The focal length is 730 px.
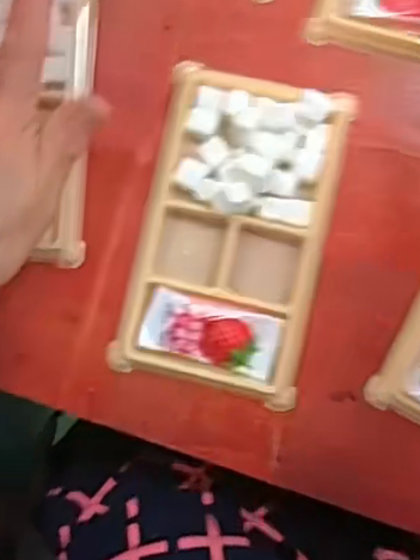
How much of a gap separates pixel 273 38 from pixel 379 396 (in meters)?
0.164

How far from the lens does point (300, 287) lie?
315 mm

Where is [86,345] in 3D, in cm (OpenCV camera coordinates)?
(-5.5, 2.9, 32.8)

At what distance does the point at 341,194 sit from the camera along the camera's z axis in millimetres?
322

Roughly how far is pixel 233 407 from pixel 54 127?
14.3 centimetres

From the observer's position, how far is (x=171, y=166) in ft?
1.034

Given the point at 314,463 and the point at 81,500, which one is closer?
the point at 314,463

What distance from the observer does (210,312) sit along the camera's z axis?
31.0 centimetres

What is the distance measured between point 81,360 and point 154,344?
36 millimetres

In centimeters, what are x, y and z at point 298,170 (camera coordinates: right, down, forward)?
(3.8, -4.8, 31.4)

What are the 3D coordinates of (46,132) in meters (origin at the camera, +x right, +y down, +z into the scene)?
(-0.067, -0.060, 0.290)

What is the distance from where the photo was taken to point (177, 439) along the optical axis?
33.0cm

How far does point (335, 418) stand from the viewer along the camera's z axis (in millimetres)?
325

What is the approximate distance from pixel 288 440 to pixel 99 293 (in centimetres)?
10.4

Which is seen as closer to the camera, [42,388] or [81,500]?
[42,388]

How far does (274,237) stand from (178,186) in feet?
0.154

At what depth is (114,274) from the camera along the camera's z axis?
32.8 centimetres

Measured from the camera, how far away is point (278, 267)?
324mm

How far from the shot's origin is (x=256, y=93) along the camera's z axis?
0.311 meters

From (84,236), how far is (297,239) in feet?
0.309
